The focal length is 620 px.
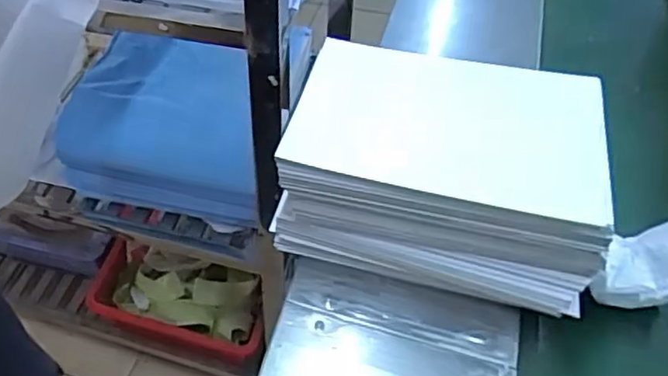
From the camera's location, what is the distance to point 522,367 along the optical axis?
0.68 metres

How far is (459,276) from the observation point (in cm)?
67.4

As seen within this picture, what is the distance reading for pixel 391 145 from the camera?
80.1 cm

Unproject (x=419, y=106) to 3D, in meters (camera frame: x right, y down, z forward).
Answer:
(0.099, -0.099, 0.763)

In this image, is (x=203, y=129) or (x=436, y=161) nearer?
(x=436, y=161)

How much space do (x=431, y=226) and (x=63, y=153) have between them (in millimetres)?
614

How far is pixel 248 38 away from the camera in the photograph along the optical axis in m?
0.64

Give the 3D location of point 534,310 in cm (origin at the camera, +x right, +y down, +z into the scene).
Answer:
(19.5, 11.9, 67.7)

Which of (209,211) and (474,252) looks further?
(209,211)

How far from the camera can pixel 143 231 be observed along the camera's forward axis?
101.9 centimetres

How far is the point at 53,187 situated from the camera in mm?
1049

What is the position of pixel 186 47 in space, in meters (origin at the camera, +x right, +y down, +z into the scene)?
(-0.237, -0.225, 0.956)

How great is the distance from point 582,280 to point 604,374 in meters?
0.11

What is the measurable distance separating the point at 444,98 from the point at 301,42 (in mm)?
351

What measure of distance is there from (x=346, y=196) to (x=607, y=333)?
0.31 m

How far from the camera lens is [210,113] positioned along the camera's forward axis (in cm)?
91.9

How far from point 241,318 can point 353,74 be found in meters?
0.66

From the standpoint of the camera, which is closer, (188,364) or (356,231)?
(356,231)

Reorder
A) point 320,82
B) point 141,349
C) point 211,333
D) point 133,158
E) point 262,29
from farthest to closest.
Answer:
point 141,349, point 211,333, point 133,158, point 320,82, point 262,29

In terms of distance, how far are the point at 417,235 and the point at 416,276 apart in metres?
0.06

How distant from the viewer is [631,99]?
1187 millimetres

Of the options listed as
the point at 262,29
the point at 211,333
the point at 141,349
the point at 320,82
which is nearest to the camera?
the point at 262,29

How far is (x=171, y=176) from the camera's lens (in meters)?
0.90
